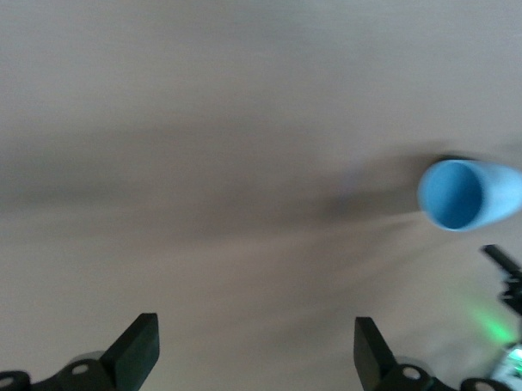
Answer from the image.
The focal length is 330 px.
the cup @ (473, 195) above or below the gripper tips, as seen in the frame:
above
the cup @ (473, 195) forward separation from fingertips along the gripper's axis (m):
0.228
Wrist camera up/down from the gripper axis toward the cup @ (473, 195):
up
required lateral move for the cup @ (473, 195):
right
